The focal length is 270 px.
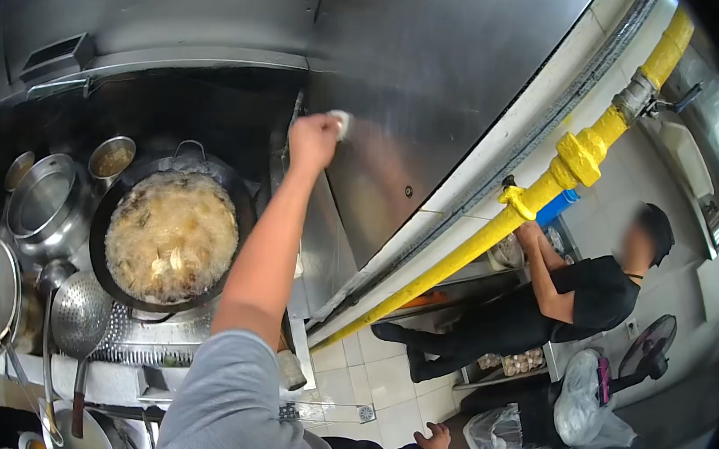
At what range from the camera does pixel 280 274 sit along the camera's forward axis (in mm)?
340

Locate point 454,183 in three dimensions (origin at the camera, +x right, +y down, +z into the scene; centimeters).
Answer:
(10.2, -4.5, 28.1)

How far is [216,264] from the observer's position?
55.6cm

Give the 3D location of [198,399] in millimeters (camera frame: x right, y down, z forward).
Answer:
(-119, 130, 147)

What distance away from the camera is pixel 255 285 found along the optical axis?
31.4 cm

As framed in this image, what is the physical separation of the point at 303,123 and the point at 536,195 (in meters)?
0.334

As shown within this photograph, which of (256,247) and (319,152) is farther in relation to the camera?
(319,152)

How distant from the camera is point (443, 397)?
1.439 m

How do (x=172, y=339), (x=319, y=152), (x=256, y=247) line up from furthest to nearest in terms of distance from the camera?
1. (x=172, y=339)
2. (x=319, y=152)
3. (x=256, y=247)

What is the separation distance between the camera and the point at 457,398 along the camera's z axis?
1.447 m

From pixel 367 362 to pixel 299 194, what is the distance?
1.298 m

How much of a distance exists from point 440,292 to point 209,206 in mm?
1480

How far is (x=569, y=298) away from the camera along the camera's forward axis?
0.662m

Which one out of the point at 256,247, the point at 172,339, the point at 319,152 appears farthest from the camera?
the point at 172,339

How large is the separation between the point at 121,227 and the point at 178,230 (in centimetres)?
16.5

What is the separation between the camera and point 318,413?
114.8cm

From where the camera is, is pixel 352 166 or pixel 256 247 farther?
pixel 352 166

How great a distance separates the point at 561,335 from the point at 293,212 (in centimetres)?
95.9

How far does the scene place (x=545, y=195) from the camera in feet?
0.792

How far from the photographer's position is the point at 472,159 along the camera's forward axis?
0.256 m

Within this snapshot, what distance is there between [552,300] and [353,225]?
2.287 ft

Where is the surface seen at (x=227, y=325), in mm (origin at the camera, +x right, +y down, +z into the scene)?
(-160, 121, 288)
